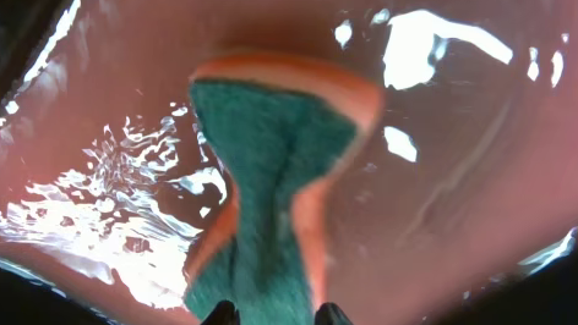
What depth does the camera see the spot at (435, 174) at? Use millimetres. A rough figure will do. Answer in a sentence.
The spot at (435, 174) appears at a camera distance of 133 millimeters.

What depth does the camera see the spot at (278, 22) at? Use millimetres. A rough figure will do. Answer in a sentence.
The spot at (278, 22) appears at a camera distance of 116 millimeters.

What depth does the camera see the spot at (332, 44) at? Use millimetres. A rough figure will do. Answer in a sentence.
The spot at (332, 44) appears at a camera distance of 118 millimeters.

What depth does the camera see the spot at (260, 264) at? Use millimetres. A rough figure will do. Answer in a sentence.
The spot at (260, 264) appears at a camera distance of 114 millimeters.

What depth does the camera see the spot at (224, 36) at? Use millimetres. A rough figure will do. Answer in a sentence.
The spot at (224, 36) appears at a camera distance of 118 millimeters.

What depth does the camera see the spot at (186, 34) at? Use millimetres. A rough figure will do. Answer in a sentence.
The spot at (186, 34) appears at a camera distance of 118 millimeters.

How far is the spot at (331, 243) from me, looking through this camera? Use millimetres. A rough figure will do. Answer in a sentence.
In camera coordinates, the spot at (331, 243) has a depth of 147 millimeters.

